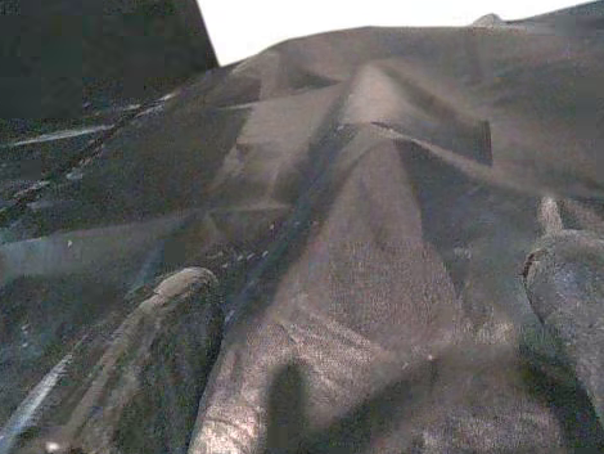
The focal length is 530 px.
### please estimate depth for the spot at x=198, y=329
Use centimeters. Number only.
9.2

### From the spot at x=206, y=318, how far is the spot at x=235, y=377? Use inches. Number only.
2.2

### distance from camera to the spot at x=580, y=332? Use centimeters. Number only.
8.5

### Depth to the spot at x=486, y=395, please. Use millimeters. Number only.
127

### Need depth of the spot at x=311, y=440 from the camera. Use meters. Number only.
0.130

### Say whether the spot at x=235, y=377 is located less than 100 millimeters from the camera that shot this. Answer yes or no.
no

